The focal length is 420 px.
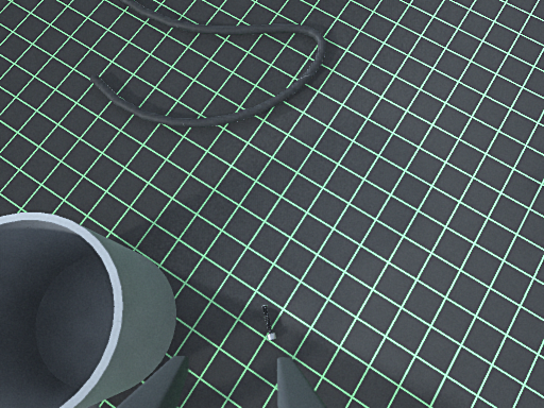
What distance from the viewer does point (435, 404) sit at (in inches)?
8.42

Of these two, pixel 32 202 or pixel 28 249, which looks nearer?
pixel 28 249

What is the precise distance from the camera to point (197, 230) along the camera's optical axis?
0.790 ft

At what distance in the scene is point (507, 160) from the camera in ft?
0.819

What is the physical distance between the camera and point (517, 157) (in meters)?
0.250

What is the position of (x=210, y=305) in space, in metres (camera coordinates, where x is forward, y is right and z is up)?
(0.229, -0.034, -0.056)

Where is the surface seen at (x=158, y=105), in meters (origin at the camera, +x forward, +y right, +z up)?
(0.263, -0.072, 0.062)

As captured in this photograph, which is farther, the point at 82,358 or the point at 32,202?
the point at 32,202

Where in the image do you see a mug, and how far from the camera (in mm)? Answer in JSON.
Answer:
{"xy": [75, 315], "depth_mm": 225}

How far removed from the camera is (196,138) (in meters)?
0.257

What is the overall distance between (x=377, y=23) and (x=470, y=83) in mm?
72

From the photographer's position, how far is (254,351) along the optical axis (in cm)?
22.2

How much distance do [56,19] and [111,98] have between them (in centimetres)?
7.8

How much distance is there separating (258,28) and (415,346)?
0.706ft

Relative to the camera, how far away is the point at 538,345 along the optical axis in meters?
0.221

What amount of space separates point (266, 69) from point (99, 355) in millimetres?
195

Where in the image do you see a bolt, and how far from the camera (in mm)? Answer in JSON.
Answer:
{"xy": [267, 317], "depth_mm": 224}

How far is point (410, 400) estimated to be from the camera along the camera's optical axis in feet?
0.704

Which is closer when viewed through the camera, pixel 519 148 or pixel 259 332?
pixel 259 332
